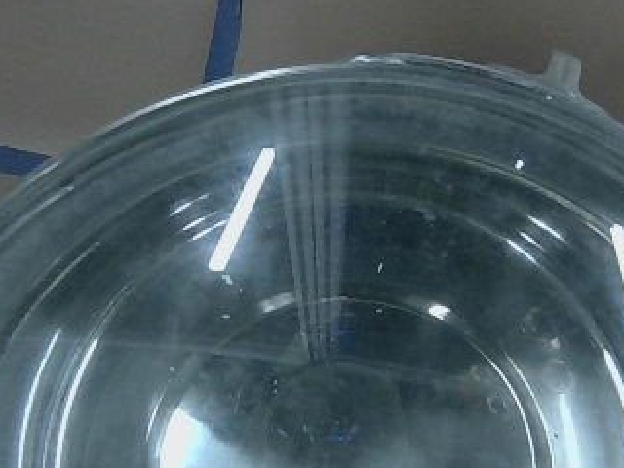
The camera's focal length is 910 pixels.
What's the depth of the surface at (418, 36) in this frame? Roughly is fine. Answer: 34 cm
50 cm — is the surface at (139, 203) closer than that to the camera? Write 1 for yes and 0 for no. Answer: 1
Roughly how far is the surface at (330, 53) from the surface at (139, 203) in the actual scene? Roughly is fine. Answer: 15 cm
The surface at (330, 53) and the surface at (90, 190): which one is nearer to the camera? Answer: The surface at (90, 190)
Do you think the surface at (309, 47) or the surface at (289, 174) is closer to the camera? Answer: The surface at (289, 174)
